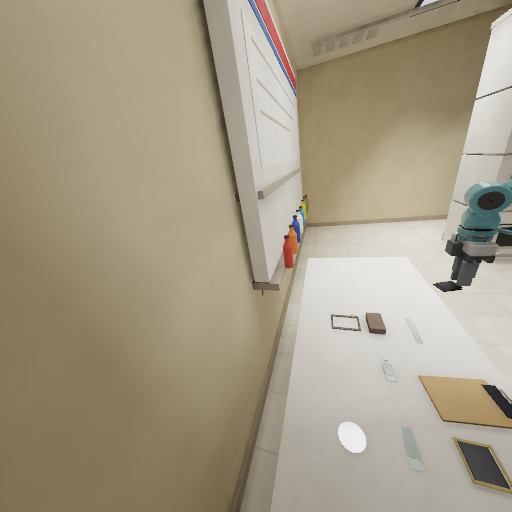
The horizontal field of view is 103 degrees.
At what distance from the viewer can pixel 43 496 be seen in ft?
1.05

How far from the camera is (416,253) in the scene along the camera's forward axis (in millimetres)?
2848

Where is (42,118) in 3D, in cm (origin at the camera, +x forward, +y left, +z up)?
(32.5, 34.5, 22.2)

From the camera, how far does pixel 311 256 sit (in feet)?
10.72

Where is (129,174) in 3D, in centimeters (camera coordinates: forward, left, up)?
(46.9, 29.5, 19.0)

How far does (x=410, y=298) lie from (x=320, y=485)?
0.87 metres

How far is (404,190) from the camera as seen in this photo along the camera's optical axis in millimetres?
3816

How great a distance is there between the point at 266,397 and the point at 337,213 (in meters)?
3.88

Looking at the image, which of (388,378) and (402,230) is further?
(402,230)

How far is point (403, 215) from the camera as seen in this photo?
13.122 ft

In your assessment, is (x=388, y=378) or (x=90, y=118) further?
(x=388, y=378)

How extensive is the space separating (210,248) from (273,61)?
55.78 inches

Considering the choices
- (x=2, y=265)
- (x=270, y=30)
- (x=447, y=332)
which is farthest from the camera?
(x=270, y=30)

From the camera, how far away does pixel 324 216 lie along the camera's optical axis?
4.44m

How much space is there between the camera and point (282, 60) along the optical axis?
162.6 cm

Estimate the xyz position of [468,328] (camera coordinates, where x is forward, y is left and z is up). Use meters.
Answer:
(1.653, -1.744, -0.595)

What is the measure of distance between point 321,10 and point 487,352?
11.550 feet

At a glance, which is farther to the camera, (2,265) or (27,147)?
(27,147)

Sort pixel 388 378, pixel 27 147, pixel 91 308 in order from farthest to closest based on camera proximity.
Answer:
pixel 388 378
pixel 91 308
pixel 27 147

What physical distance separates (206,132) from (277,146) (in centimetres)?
76.4

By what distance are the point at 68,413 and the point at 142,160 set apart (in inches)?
21.16

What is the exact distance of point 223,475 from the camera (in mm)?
868

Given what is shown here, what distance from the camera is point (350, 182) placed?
158.04 inches
